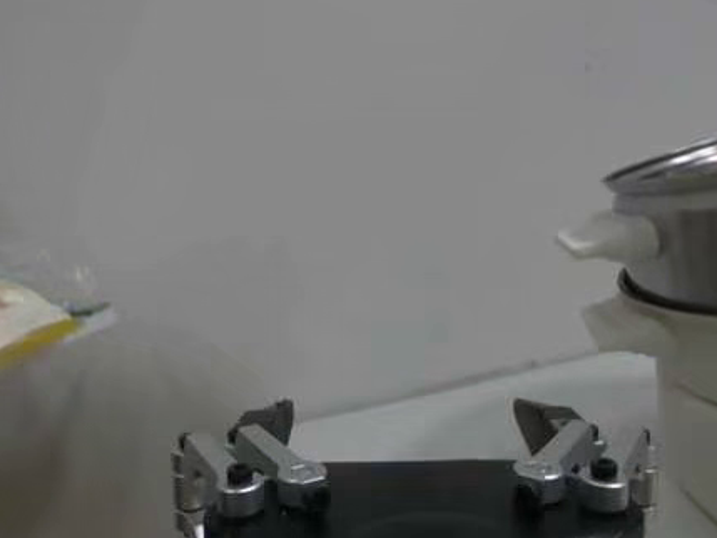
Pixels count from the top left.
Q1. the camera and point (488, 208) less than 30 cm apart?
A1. nope

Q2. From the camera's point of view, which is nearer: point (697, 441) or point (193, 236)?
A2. It looks like point (697, 441) is nearer.

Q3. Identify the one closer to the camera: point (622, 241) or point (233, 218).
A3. Point (622, 241).

